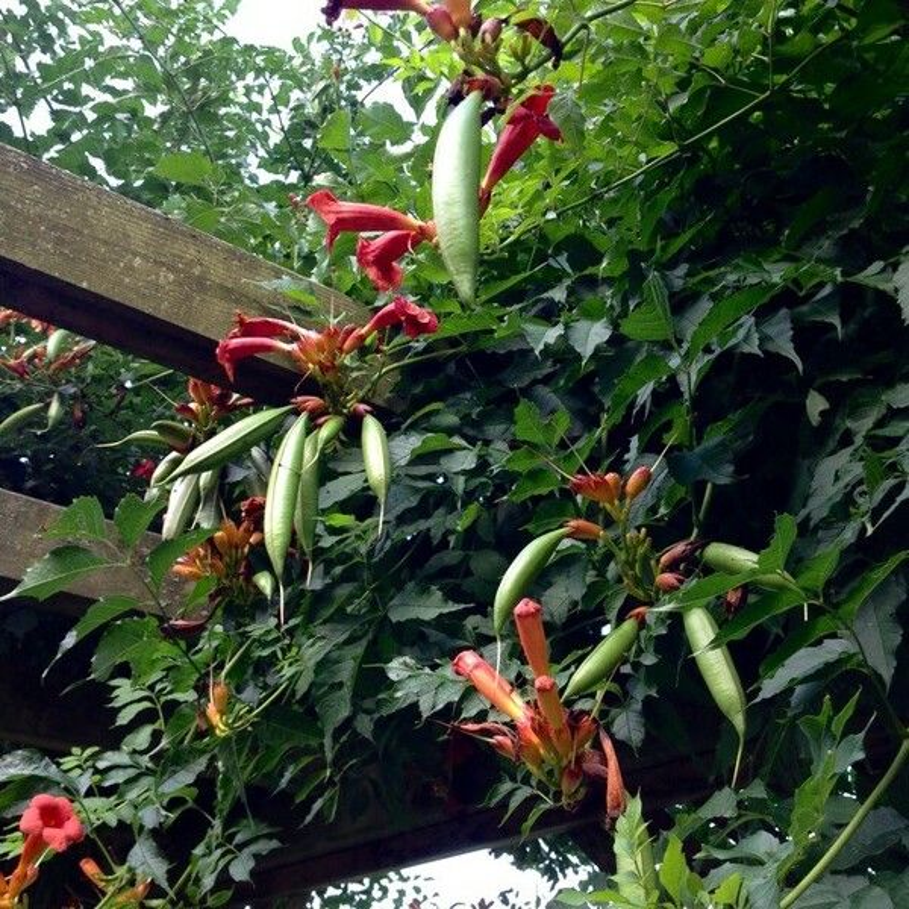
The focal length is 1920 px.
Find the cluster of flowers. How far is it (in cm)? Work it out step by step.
Pixel: (412, 228)
Opposite edges: (327, 246), (549, 118)
Span in pixels = sqrt((549 - 327)^2 + (246 - 118)^2) = 256 px
True span ≈ 17.2 cm
Depth = focal length * true span / span in pixels = 1920 * 17.2 / 256 = 129.0 cm
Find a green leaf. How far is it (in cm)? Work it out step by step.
Pixel: (882, 627)
Opposite edges: (885, 685), (891, 577)
Span in pixels = sqrt((891 - 885)^2 + (685 - 577)^2) = 108 px
True span ≈ 6.1 cm
Depth = focal length * true span / span in pixels = 1920 * 6.1 / 108 = 108.4 cm
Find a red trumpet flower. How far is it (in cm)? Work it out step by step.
Pixel: (520, 138)
Opposite edges: (481, 208), (553, 88)
Span in pixels = sqrt((553 - 481)^2 + (208 - 88)^2) = 140 px
True span ≈ 8.4 cm
Depth = focal length * true span / span in pixels = 1920 * 8.4 / 140 = 115.2 cm
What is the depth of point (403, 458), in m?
1.403
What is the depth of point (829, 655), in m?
1.038
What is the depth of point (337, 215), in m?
1.319
